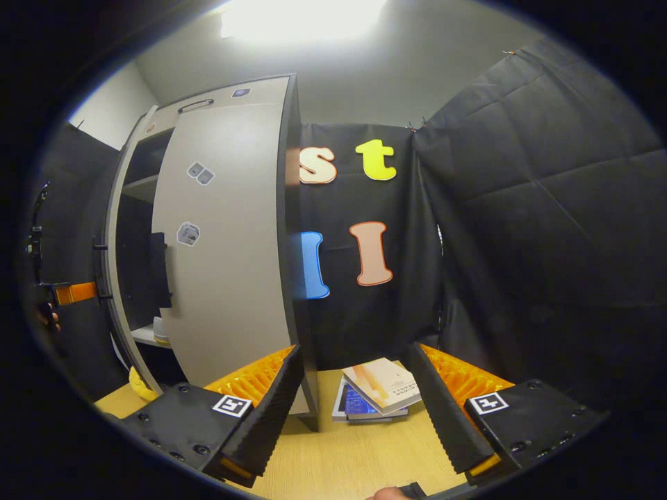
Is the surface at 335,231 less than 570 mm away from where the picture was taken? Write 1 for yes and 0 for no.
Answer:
0
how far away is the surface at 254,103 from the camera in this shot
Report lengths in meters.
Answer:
around 0.393 m
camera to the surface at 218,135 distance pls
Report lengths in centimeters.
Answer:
around 36.6 cm
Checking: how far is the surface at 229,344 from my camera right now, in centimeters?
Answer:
around 34.7 cm
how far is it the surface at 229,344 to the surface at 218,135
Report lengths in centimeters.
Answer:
around 47.6 cm
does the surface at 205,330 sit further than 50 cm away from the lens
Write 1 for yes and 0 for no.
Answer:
0
